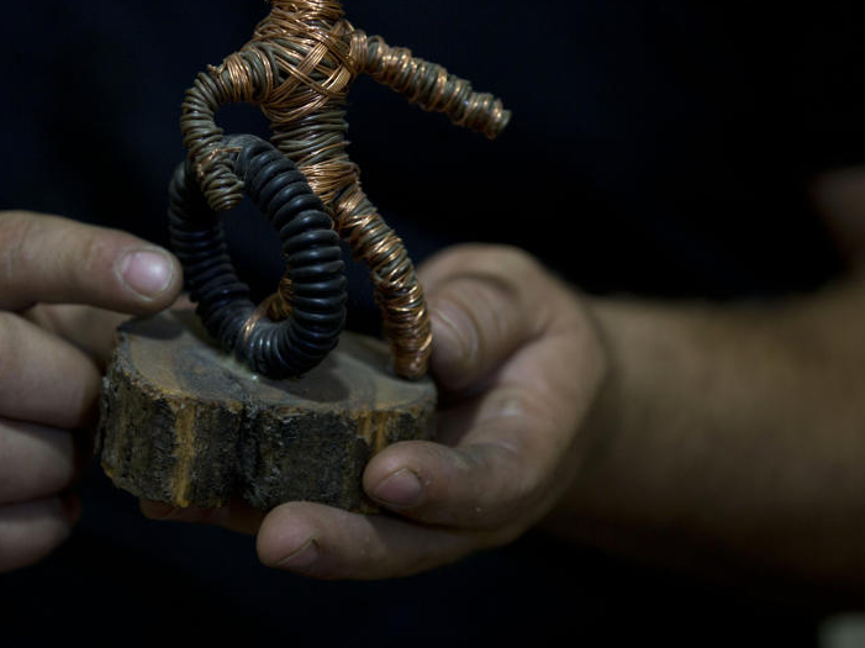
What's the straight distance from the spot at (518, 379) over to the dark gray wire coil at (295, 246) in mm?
Close to 101mm.

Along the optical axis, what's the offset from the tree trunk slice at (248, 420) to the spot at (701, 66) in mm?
Just about 108mm.

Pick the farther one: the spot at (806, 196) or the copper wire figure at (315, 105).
The spot at (806, 196), it's more distant.

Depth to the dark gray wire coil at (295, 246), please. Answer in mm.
Close to 340mm.

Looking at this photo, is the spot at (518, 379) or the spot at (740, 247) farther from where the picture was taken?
the spot at (740, 247)

